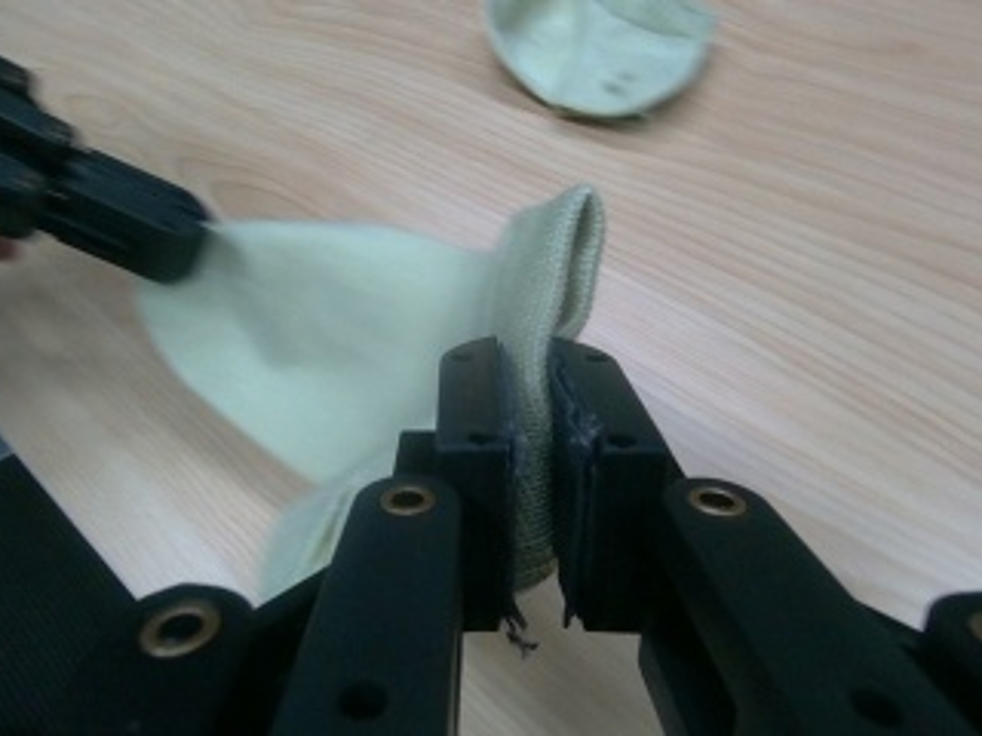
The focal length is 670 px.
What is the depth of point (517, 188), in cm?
26.3
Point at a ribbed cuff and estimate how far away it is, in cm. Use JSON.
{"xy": [553, 289], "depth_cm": 10.0}
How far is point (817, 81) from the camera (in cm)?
27.3
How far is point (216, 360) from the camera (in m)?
0.21
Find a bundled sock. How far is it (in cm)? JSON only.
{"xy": [599, 53], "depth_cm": 28.3}
